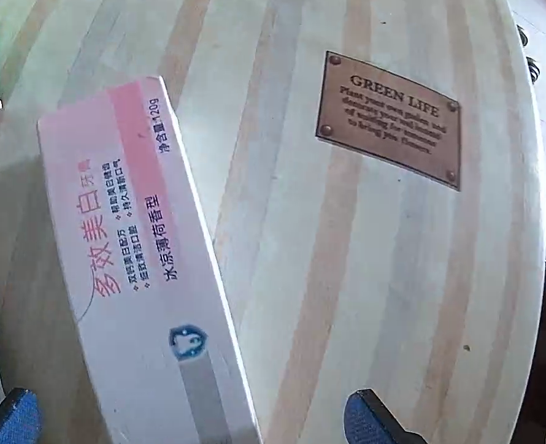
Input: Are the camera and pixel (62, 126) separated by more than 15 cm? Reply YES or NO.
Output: NO
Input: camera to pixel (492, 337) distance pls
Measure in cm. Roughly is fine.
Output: 17
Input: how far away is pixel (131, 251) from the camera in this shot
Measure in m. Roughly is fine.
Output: 0.10
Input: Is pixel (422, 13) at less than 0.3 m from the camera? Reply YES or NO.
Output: YES
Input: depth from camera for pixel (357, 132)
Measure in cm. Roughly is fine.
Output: 18
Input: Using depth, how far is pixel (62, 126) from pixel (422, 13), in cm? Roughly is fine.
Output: 22
